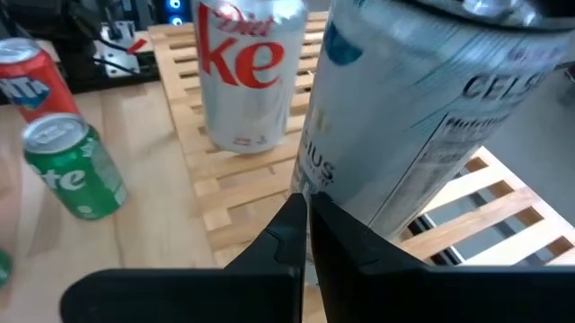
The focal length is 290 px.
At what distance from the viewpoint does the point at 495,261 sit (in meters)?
0.19

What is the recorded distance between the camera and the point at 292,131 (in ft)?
0.83

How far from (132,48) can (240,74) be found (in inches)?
18.00

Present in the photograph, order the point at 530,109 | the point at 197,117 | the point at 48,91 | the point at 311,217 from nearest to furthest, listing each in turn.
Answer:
the point at 311,217
the point at 197,117
the point at 48,91
the point at 530,109

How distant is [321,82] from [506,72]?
4.8cm

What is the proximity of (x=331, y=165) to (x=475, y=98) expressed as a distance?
47 millimetres

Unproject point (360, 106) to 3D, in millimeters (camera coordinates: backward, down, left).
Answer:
(-81, -15, -21)

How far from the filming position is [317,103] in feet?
0.32

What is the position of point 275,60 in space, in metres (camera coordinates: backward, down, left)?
(-0.162, -0.055, 0.006)

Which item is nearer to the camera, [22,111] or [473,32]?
[473,32]

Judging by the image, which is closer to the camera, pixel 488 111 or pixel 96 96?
pixel 488 111

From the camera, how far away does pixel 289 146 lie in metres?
0.24

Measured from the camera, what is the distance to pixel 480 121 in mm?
75

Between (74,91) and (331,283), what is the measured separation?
56.6cm

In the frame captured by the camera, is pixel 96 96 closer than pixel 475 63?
No

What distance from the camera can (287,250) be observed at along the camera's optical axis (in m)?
0.07

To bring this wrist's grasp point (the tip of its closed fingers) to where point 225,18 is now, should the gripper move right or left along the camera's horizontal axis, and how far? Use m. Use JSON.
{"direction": "left", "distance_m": 0.040}

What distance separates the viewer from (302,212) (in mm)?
87

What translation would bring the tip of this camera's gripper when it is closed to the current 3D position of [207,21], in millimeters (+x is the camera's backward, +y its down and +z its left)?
(-38, -88, 50)

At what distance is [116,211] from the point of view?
363 mm

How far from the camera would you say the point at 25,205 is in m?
0.35

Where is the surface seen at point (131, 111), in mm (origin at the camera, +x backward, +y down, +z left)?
(-477, -78, 252)

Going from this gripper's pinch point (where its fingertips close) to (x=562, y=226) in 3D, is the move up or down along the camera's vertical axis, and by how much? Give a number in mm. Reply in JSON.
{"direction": "down", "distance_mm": 32}

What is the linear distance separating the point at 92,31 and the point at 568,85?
3.31m

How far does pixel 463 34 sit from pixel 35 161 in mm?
339

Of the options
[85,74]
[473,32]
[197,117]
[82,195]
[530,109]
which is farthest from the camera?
[530,109]

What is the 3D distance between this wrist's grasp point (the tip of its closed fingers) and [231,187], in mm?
112
